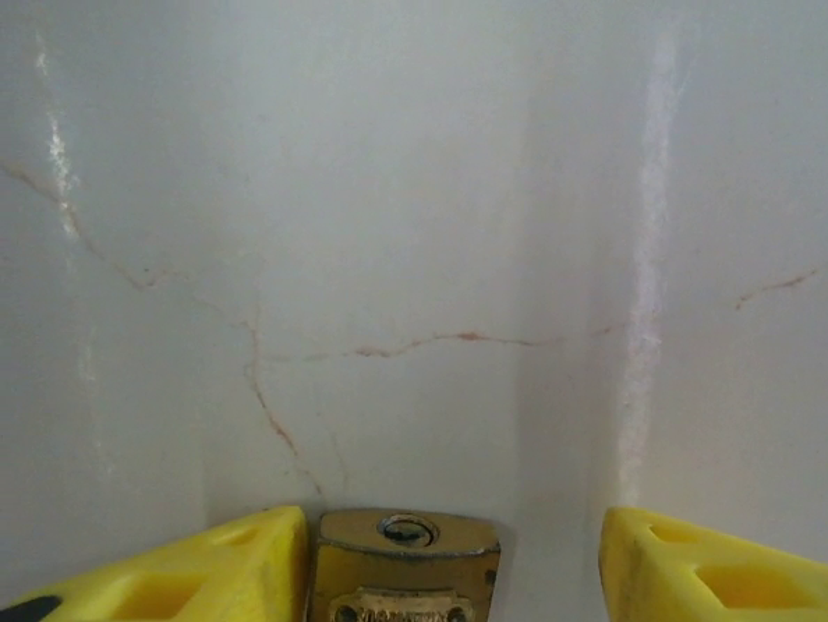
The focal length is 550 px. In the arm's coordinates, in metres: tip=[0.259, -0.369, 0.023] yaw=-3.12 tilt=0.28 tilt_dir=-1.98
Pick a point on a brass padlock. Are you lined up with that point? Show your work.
Brass padlock: at (404, 582)
Going straight down, the gripper lands at: (456, 538)
Gap right in the picture ≈ -0.009 m
Gap up in the picture ≈ -0.001 m
Picture right, in the arm's axes = (cos(yaw), sin(yaw)) = (cos(-3.12), sin(-3.12)) = (-1.000, -0.022)
Picture up, in the arm's axes = (-sin(yaw), cos(yaw)) = (0.022, -1.000)
Move = gap right × picture right + gap up × picture up = -0.009 × (-1.000, -0.022) + (-0.001) × (0.022, -1.000) = (0.009, 0.001) m
Goal = tip + move = (0.259, -0.369) + (0.009, 0.001) = (0.268, -0.368) m
Length of the move = √(0.009² + 0.001²) = 0.009 m
Lined up (within 0.02 m)? 0.009 < 0.02, so yes
